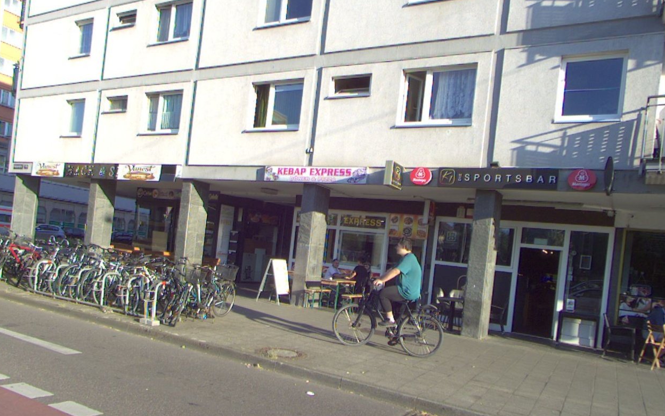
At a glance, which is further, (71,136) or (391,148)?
(71,136)

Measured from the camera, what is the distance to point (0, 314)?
8.50m

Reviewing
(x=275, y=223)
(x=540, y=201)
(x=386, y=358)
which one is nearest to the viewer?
(x=386, y=358)

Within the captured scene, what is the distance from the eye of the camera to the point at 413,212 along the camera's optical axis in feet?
48.8

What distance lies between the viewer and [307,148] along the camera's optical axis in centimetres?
1379

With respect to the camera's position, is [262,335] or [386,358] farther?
[262,335]

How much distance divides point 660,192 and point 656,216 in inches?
101

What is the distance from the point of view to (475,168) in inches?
459

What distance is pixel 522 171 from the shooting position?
11.1 metres

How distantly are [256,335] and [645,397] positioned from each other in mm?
5936

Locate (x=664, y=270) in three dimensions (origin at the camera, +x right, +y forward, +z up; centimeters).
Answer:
(1162, 1930, -216)

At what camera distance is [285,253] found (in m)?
20.5

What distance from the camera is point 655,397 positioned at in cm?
775

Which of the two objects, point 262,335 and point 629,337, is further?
point 629,337

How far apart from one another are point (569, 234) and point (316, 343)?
24.4 ft

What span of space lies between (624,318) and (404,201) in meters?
5.96

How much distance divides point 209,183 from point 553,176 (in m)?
9.66

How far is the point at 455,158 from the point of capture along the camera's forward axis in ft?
38.9

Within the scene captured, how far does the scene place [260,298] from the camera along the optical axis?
1424cm

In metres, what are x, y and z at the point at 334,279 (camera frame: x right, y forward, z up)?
(0.04, 14.78, -1.93)

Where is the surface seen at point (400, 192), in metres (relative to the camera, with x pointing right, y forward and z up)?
(1.71, 13.64, 0.35)

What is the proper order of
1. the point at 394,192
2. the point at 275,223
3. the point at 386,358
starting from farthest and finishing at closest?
1. the point at 275,223
2. the point at 394,192
3. the point at 386,358

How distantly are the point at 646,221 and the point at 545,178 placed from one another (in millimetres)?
3328
